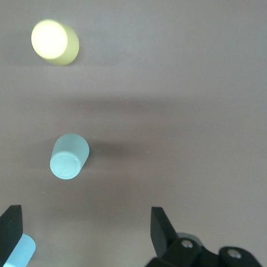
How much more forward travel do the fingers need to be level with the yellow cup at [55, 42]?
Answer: 7.5 inches
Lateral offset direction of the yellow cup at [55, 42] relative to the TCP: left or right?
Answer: left
